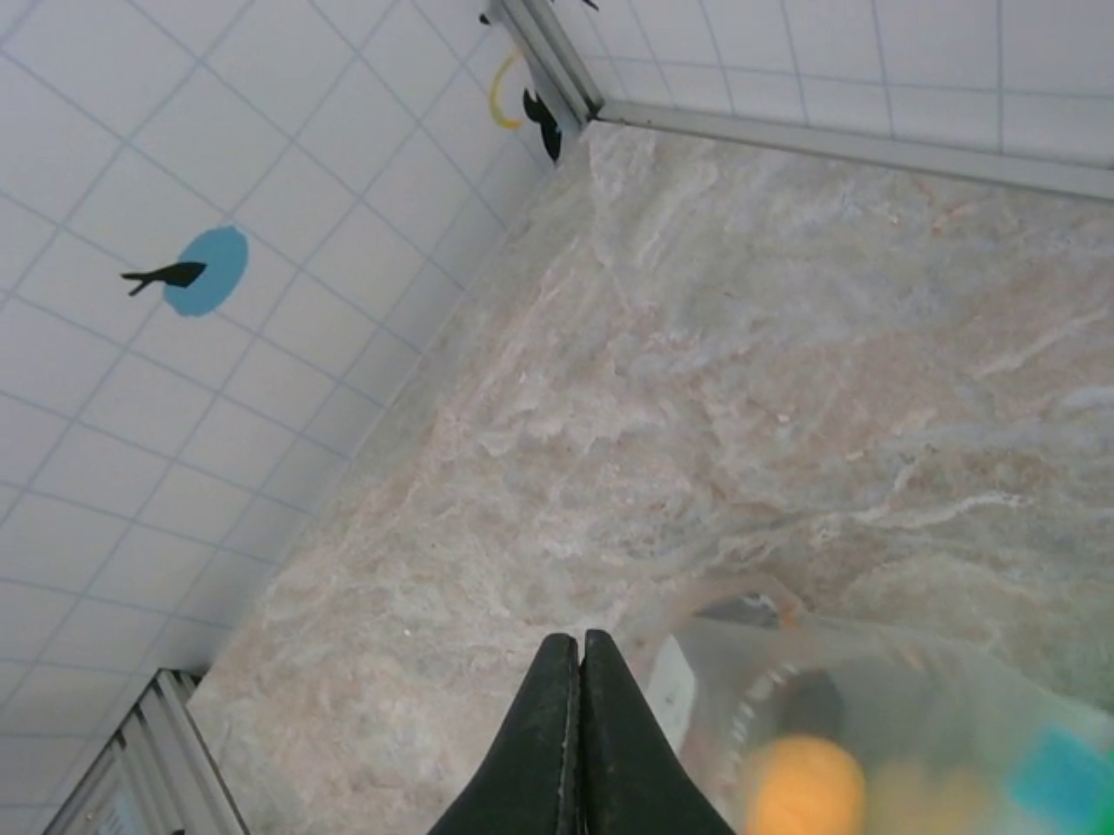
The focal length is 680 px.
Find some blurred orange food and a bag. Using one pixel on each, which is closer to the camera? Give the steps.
Blurred orange food: at (806, 787), depth ~ 29.1 cm
Bag: at (905, 698), depth ~ 34.4 cm
Compare the depths: 29.1 < 34.4
Closer: blurred orange food
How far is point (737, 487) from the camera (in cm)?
45.9
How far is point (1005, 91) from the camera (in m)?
0.44
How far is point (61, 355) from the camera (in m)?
0.51
